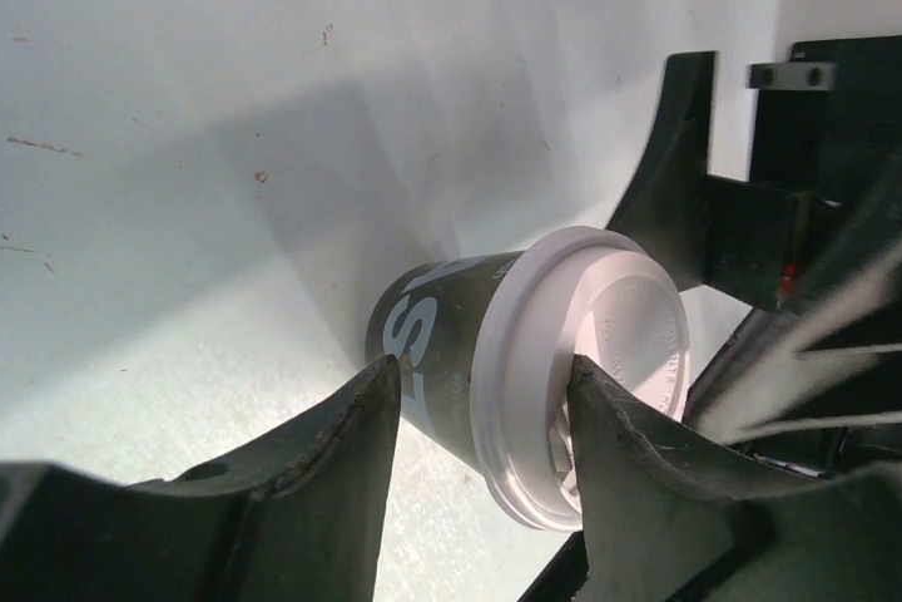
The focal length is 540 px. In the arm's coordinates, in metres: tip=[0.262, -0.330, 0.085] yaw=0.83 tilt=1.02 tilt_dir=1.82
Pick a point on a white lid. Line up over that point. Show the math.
White lid: at (585, 300)
Where the gripper would land: (481, 367)
Gap right in the picture ≈ 0.016 m
Gap up in the picture ≈ 0.019 m
Picture right, in the arm's axes = (cos(yaw), sin(yaw)) = (cos(0.83), sin(0.83)) = (0.675, 0.738)
Picture up, in the arm's axes = (-sin(yaw), cos(yaw)) = (-0.738, 0.675)
Move = gap right · picture right + gap up · picture up = 0.016 · (0.675, 0.738) + 0.019 · (-0.738, 0.675) = (-0.003, 0.025) m
Target = tip + move = (0.262, -0.330) + (-0.003, 0.025) = (0.259, -0.305) m
Distance to move = √((-0.003)² + 0.025²) = 0.025 m
Lined up before the move (within 0.02 m)? 0.025 ≥ 0.02, so no
